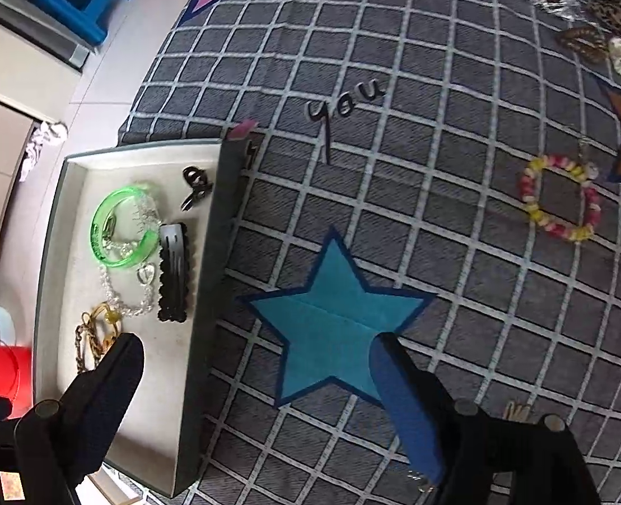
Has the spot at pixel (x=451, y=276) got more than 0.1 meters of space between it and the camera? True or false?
True.
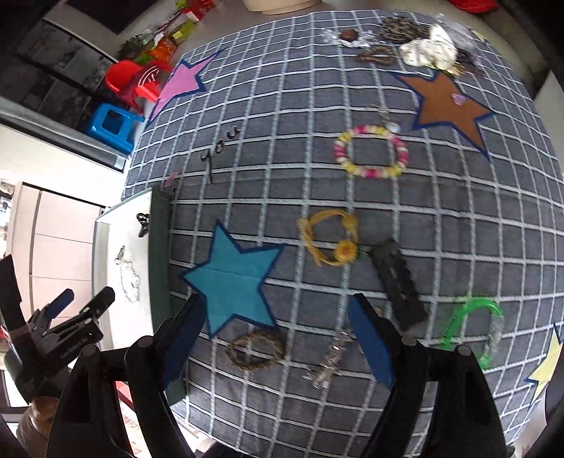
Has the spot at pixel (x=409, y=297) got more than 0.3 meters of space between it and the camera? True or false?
False.
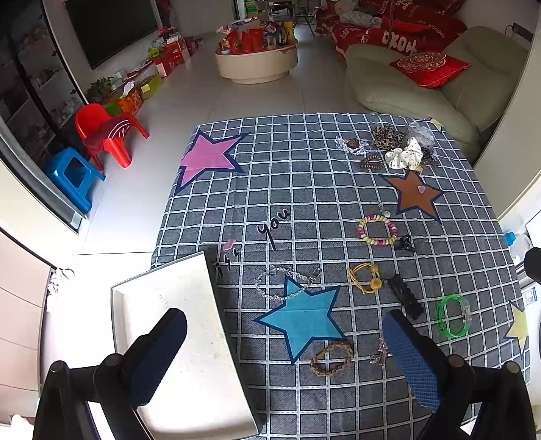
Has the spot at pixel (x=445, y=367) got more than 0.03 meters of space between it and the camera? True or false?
True.
